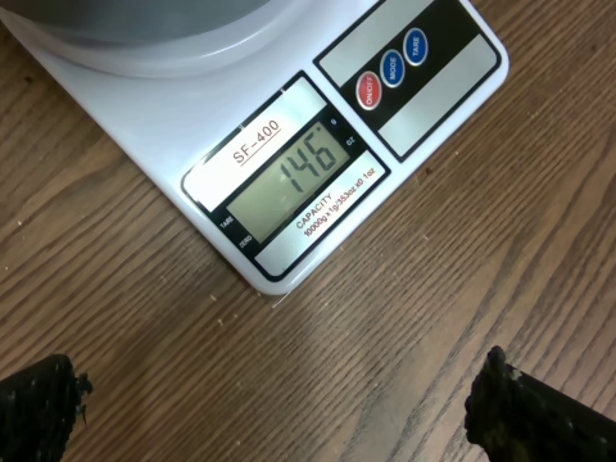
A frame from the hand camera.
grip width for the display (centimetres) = 2
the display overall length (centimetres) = 5
